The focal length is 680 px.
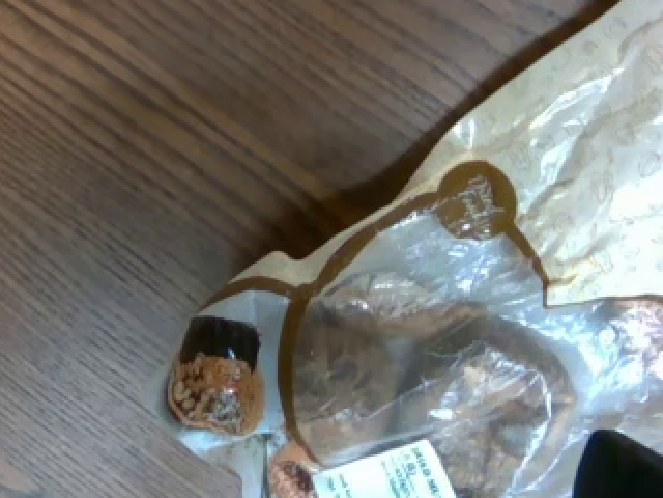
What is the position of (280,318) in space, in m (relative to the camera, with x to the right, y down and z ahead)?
(-0.016, 0.022, 0.211)

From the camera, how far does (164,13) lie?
21.6cm

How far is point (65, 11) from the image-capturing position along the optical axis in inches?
8.47

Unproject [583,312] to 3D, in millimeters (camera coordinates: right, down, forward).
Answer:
(71, 18, 211)

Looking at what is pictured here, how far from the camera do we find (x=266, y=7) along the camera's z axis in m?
0.22

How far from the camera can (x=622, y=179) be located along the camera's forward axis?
200 mm

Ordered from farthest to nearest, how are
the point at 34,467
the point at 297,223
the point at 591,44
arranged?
the point at 34,467 > the point at 297,223 > the point at 591,44

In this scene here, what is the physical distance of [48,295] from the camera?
0.24m

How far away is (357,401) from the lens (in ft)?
0.71

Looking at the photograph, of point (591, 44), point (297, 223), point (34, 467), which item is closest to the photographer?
point (591, 44)

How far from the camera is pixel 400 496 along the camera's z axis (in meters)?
0.22

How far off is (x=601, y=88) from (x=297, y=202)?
0.310 feet

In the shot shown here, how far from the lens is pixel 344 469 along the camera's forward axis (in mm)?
219

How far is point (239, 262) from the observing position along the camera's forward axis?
234mm

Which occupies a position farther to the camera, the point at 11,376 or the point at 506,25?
the point at 11,376

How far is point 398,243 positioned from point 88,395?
130 millimetres

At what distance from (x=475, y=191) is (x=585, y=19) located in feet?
0.20

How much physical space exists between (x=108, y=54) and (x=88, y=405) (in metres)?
0.13

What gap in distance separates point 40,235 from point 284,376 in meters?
0.10

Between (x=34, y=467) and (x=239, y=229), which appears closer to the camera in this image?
(x=239, y=229)

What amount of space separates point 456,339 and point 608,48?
0.305 ft

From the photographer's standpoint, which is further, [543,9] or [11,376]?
[11,376]

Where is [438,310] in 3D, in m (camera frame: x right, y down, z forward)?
(0.031, 0.018, 0.214)
